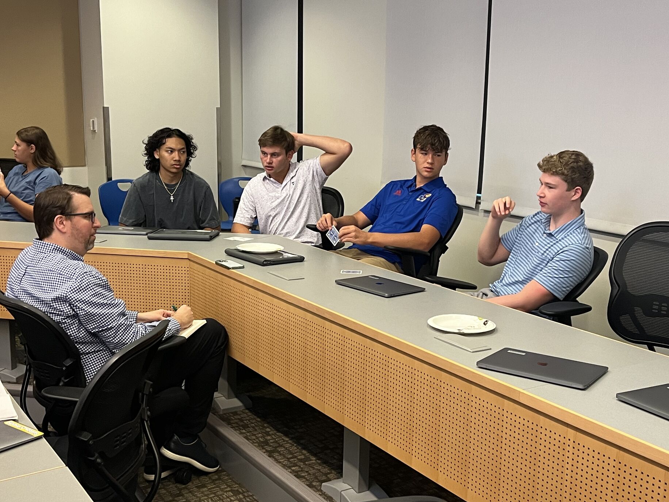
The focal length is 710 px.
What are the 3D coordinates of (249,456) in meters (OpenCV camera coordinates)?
(-0.31, 0.75, 2.60)

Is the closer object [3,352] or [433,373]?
[433,373]

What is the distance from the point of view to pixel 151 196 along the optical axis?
3842 mm

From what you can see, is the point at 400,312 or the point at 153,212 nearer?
the point at 400,312

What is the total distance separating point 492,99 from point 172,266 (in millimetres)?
1939

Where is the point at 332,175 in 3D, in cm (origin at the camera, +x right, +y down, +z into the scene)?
(-2, -55, 521)

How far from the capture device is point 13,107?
5.61 m

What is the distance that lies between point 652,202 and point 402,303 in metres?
1.49

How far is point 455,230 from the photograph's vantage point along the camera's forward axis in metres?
3.50

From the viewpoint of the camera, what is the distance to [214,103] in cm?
572

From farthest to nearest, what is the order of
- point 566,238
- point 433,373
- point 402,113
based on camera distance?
point 402,113 → point 566,238 → point 433,373

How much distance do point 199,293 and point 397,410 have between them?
4.34 ft

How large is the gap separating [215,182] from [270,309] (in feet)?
11.5

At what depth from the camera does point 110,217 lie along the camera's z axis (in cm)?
472

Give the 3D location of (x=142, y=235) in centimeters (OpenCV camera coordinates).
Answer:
(-93, -7, 347)

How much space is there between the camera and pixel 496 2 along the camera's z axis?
3.78 meters

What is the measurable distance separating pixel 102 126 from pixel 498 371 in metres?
4.39

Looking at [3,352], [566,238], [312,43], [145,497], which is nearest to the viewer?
[145,497]

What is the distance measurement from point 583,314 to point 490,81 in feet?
4.37

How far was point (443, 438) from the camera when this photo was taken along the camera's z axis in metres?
1.83

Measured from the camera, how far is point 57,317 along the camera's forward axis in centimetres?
216

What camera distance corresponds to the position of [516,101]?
3717 millimetres

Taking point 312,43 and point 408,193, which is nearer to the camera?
point 408,193
